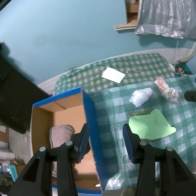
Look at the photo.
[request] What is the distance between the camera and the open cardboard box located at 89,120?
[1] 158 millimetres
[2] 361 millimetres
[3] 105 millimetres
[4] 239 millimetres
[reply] [4] 239 millimetres
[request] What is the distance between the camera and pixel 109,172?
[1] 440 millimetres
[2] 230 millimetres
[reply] [2] 230 millimetres
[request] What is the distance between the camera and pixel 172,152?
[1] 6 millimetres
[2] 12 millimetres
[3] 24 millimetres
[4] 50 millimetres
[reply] [4] 50 millimetres
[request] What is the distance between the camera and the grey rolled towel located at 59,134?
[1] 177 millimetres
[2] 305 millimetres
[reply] [2] 305 millimetres
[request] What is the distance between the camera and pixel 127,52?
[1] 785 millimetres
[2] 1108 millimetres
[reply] [1] 785 millimetres
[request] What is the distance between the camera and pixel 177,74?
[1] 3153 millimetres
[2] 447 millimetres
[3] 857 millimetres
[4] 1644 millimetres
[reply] [3] 857 millimetres
